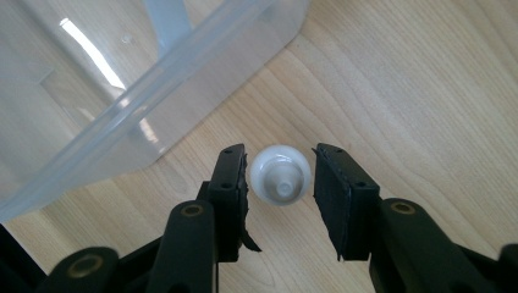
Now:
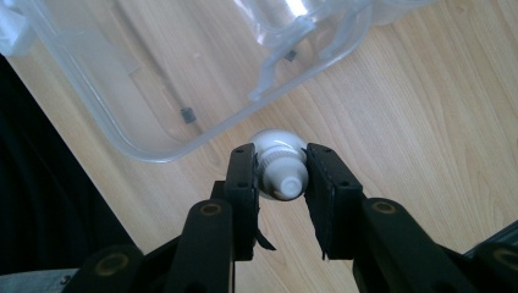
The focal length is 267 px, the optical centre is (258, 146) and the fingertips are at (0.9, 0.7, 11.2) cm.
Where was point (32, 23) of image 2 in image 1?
out of view
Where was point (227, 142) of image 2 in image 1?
[193, 156]
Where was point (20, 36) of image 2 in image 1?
out of view
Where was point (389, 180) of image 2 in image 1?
[454, 174]
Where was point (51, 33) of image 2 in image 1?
out of view
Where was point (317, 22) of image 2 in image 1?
out of view
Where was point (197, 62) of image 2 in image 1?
[130, 48]
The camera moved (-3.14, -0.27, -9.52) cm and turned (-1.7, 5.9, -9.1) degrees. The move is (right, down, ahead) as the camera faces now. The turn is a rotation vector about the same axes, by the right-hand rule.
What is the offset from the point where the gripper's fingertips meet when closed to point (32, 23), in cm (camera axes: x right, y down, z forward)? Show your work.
In image 1: out of view, so can't triangulate
Depth ≈ 15.9 cm
Right of the camera ≈ -13.6 cm
Down from the camera ≈ -7.4 cm
Offset = (right, down, depth) − fingertips = (-13.6, -7.4, 15.9) − (0.9, 0.7, 11.2) = (-14.5, -8.1, 4.7) cm
Between the fingers? no
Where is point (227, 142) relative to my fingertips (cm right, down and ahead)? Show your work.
In image 1: (193, 156)
Lens distortion: small
Corrected for the turn = (193, 156) rotated by (1.7, -5.9, 9.1) degrees = (163, 135)
Disparity in x = 163 − 227 = -64 px
Pixels from centre = 163 − 258 = -95 px
Depth = (focal length × move right − pixels from centre × move ahead) ÷ disparity = (267 × (-3.14) − (-95) × (-9.52)) ÷ (-64) = (-838.38 − 904.4) ÷ (-64) = -1742.78 ÷ (-64) = 27.2 cm
Right of the camera = (x − centre x) × depth ÷ focal length = (227 − 258) × 27.2 ÷ 267 = -3.2 cm
Down from the camera = (y − centre y) × depth ÷ focal length = (142 − 146) × 27.2 ÷ 267 = -0.4 cm
Offset = (right, down, depth) − fingertips = (-3.2, -0.4, 27.2) − (0.9, 0.7, 11.2) = (-4.1, -1.1, 16.0) cm
Between the fingers? no
